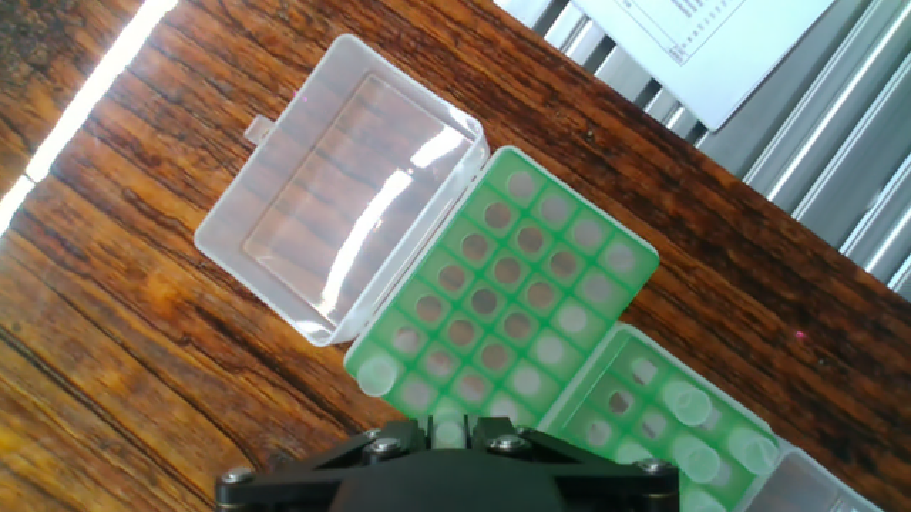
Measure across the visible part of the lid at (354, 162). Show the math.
Real size ~ 17.0 cm
Opposite edges: (256, 294), (415, 81)
Apparent size = sqrt((415 - 256)**2 + (294 - 81)**2) = 266 px
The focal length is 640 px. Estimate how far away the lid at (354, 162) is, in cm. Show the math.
Distance from the camera = focal length * real size / apparent size = 640 * 17.0 / 266 = 40.9 cm
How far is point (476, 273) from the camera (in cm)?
28.2
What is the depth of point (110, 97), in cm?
40.9
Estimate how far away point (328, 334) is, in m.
0.41
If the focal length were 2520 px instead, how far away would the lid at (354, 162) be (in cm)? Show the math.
Distance from the camera = focal length * real size / apparent size = 2520 * 17.0 / 266 = 161.1 cm
